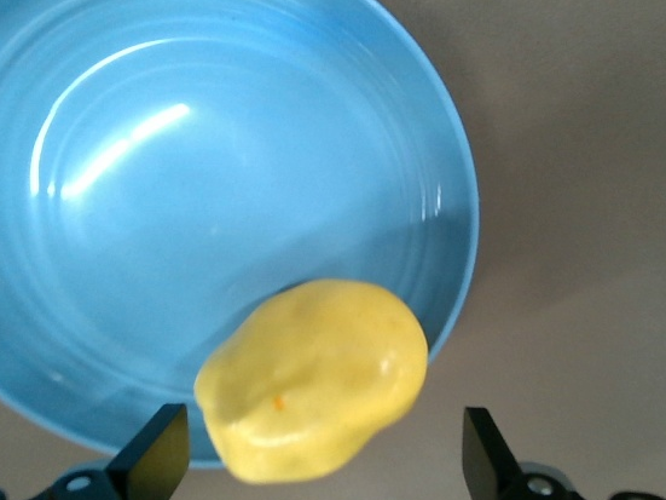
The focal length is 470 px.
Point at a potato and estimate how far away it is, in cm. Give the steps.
Pixel: (317, 377)
Edge pixels: (218, 455), (402, 301)
Size in the image = √((402 - 218)² + (455 - 301)²) = 240 px
Physical size ≈ 8.9 cm
Depth = focal length × physical size / size in the image = 470 × 8.9 / 240 = 17.4 cm
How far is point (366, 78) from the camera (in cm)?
16.7
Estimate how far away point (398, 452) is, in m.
0.239
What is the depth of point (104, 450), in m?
0.192
